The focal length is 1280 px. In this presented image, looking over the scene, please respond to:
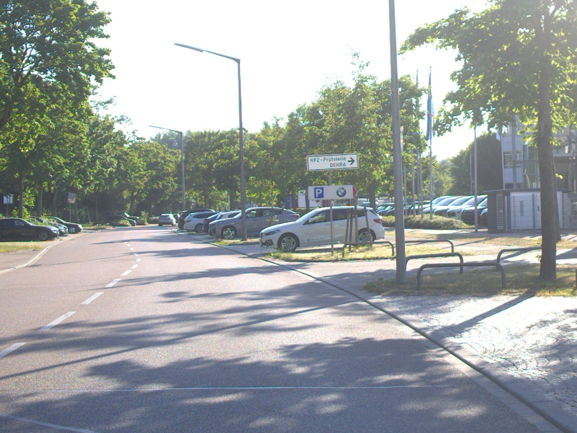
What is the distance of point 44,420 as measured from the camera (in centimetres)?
916

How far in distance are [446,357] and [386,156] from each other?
26.6 m

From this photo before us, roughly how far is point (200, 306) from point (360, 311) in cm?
266

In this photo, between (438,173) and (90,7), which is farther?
(438,173)

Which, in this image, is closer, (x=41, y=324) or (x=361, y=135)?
(x=41, y=324)

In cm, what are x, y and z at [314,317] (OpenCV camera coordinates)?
(35, 138, 1764)

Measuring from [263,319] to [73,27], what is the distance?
40.7 metres

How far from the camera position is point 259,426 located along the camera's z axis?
8777mm

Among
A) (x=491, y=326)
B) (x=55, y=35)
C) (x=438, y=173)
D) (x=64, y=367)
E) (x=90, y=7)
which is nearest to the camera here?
(x=64, y=367)

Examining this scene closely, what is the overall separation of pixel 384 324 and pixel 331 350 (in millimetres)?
3130

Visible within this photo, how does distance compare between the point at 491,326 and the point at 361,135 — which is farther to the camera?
the point at 361,135

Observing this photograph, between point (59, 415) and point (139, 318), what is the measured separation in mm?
8135

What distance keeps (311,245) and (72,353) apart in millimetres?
30373

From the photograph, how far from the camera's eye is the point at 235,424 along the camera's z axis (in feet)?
29.4

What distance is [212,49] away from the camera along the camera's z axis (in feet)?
186

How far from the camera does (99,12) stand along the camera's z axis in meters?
58.1

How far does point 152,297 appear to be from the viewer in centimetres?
2212

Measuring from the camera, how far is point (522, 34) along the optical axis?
823 inches

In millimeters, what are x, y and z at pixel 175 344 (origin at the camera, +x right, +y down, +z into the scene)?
(-1250, 1410, 14278)

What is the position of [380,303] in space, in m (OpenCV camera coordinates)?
(1.45, 1.37, 20.22)

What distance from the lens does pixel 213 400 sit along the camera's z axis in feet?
33.0

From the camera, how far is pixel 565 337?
45.9 feet

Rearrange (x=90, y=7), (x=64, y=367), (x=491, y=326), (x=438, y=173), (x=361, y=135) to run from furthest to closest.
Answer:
(x=438, y=173)
(x=90, y=7)
(x=361, y=135)
(x=491, y=326)
(x=64, y=367)
